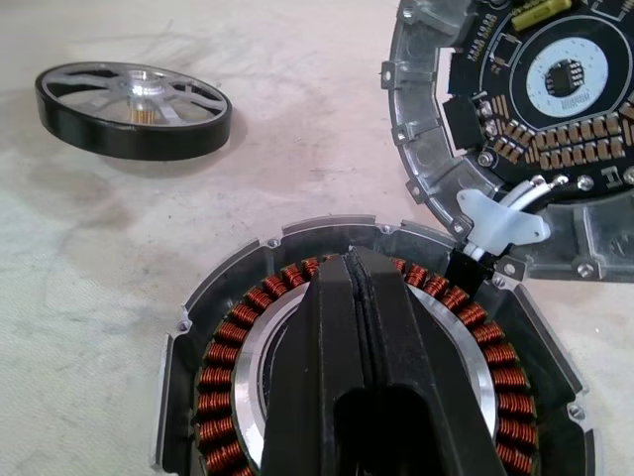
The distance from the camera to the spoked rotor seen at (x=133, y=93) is 0.190 m.
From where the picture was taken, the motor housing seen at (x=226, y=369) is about 0.097 m away.
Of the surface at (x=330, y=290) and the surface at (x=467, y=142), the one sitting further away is the surface at (x=467, y=142).
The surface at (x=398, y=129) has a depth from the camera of 0.113 m.
